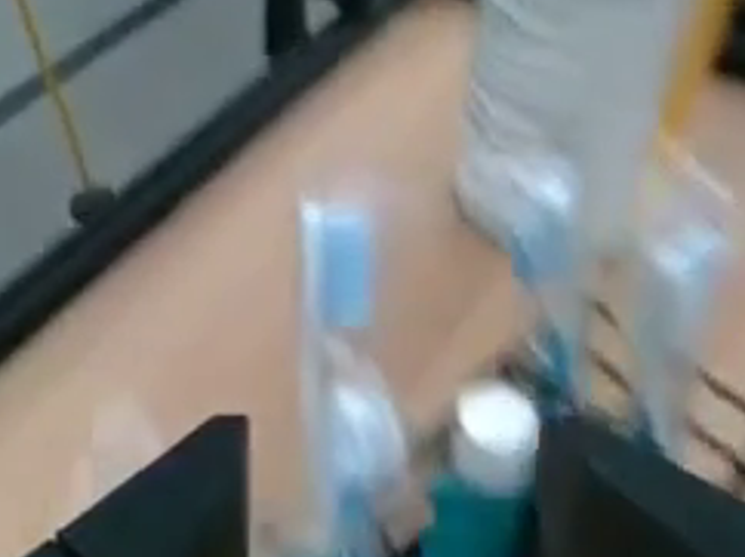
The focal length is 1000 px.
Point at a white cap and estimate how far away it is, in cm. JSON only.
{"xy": [497, 423], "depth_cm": 28.3}
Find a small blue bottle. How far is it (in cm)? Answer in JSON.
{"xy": [469, 543], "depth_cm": 31.0}
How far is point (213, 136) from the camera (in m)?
0.524
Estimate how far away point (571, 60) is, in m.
0.405
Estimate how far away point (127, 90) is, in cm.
206.3
